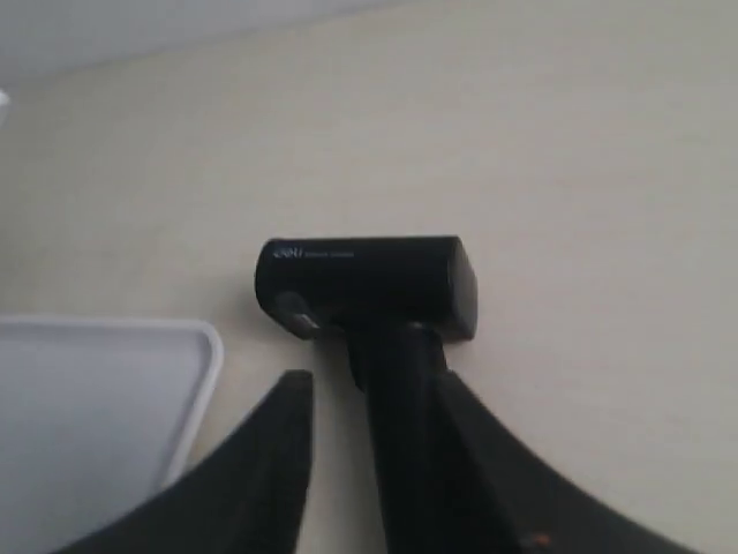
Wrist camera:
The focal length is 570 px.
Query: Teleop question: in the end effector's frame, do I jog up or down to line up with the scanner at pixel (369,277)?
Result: In the gripper's own frame, pointing straight at the scanner at pixel (369,277) requires the gripper to move down.
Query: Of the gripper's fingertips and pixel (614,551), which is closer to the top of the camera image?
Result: The gripper's fingertips are nearer the top of the camera image than pixel (614,551).
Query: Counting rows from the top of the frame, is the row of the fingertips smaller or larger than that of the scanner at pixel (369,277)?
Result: The row number is larger for the fingertips.
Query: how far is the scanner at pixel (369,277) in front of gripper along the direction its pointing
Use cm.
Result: Along where the gripper points, the separation between its tips and the scanner at pixel (369,277) is 12.8 centimeters.
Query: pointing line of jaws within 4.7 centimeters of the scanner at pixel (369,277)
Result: yes
